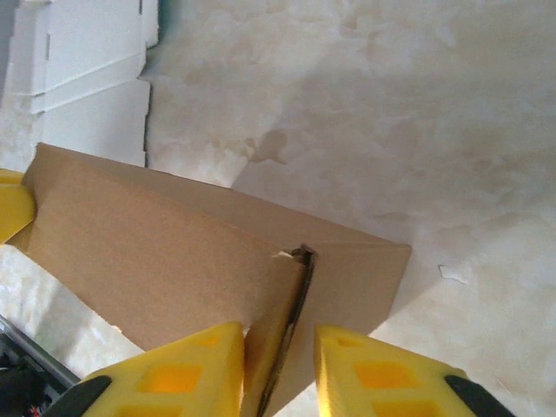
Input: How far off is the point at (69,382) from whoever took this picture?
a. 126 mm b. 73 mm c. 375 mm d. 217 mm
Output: c
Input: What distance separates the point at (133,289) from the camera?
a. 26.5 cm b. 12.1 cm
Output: b
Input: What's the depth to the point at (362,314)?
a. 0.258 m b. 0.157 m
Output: b
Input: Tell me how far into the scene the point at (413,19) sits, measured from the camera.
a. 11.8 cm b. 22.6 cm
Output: b
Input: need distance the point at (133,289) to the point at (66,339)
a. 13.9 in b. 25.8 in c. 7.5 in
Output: a
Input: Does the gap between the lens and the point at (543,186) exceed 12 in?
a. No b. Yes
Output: a
